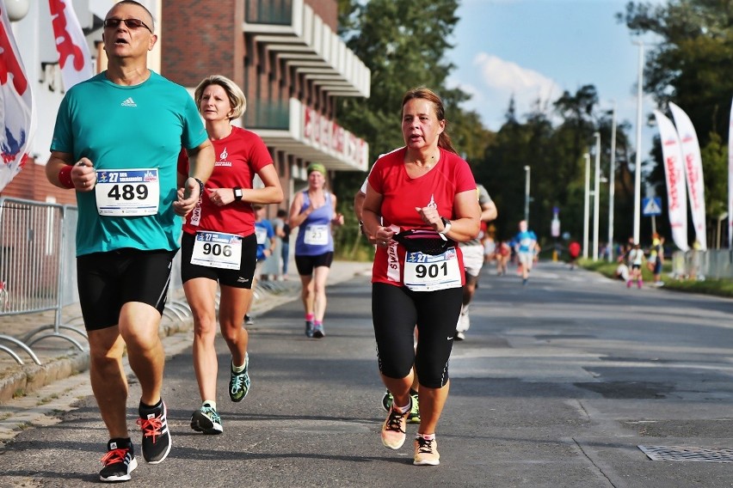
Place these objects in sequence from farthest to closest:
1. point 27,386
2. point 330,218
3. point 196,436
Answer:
point 330,218 > point 27,386 > point 196,436

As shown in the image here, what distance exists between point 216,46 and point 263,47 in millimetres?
3941

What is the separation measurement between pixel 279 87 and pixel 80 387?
42275mm

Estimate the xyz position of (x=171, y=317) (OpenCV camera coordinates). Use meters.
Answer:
(-2.36, 0.89, 17.27)

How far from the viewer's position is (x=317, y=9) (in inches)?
2354

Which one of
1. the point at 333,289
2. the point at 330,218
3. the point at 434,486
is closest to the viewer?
the point at 434,486

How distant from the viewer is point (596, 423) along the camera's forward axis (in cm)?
859

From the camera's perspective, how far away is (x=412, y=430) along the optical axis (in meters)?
8.27

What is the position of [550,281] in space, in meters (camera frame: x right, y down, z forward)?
(5.68, 1.16, 44.16)

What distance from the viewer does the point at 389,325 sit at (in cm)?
688

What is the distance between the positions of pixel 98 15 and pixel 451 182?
17640 mm

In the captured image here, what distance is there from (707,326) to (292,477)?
45.7 feet

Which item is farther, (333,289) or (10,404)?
(333,289)

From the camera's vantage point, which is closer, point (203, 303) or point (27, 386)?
point (203, 303)

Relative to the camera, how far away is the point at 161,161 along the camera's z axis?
6461 millimetres

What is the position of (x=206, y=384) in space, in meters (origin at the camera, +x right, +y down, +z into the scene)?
(-0.90, 0.79, 8.00)

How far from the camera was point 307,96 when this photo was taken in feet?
192

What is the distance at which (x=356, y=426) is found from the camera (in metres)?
8.44

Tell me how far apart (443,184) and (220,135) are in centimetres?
198

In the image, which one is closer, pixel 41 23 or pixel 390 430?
pixel 390 430

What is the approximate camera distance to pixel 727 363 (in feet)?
42.7

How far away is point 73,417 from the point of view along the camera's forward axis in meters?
8.75

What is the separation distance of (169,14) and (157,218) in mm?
39946
